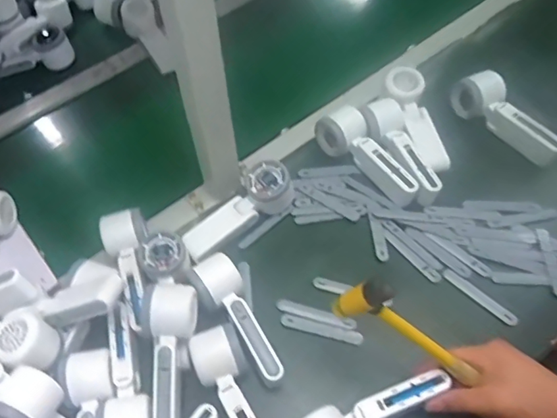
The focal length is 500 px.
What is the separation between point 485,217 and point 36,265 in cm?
58.6

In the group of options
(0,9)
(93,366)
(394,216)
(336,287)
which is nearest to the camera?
(93,366)

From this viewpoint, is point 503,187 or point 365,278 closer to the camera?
point 365,278

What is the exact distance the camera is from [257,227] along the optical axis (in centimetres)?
66.9

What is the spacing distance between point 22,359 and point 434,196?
52.9cm

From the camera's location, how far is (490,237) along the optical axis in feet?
2.175

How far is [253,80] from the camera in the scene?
1571 millimetres

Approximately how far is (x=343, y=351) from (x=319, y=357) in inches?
1.11

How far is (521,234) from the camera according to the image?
0.669 metres

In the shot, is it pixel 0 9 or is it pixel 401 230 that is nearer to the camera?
pixel 401 230

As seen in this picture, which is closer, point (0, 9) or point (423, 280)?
point (423, 280)

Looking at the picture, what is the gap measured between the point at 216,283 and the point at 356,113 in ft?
1.034

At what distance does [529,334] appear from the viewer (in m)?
0.591

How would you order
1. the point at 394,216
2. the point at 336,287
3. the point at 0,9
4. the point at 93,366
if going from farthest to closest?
the point at 0,9
the point at 394,216
the point at 336,287
the point at 93,366

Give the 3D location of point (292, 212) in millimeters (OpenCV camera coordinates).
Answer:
(18, 5, 686)

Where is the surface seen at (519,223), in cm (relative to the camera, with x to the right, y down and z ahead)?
(30.9, 2.0, 67.9)

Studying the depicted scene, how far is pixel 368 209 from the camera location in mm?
684

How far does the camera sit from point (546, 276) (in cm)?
63.3

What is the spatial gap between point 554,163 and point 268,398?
490 mm

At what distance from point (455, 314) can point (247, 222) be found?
27.3cm

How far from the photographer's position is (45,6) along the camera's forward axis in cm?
90.8

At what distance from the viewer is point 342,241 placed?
65.7 centimetres

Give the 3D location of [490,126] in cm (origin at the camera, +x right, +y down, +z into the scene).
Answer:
(30.0, -11.6, 75.7)
